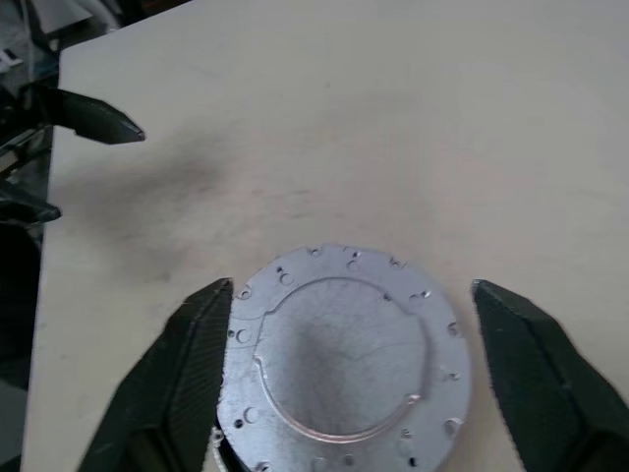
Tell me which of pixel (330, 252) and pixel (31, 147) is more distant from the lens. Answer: Probably pixel (31, 147).
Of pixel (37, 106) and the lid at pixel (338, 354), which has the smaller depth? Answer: The lid at pixel (338, 354) is in front.
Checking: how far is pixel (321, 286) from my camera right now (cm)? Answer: That's 14 cm.
